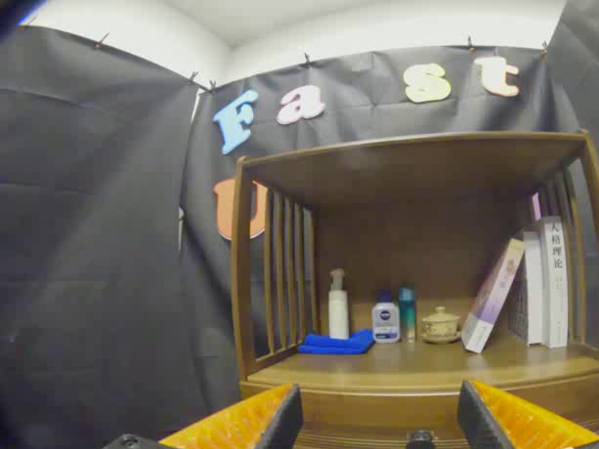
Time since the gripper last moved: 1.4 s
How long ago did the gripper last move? The gripper last moved 1.4 s ago.
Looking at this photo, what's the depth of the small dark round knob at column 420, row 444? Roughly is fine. Around 26 centimetres.
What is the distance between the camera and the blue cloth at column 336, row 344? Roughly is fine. Around 58 centimetres.
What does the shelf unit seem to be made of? It seems to be made of wood.
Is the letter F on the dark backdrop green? No, the F is blue.
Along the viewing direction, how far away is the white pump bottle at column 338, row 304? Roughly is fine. Around 70 centimetres.
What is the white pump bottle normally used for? It is normally used to dispense a liquid, such as lotion or soap.
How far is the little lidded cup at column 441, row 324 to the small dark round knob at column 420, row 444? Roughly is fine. Around 35 centimetres.
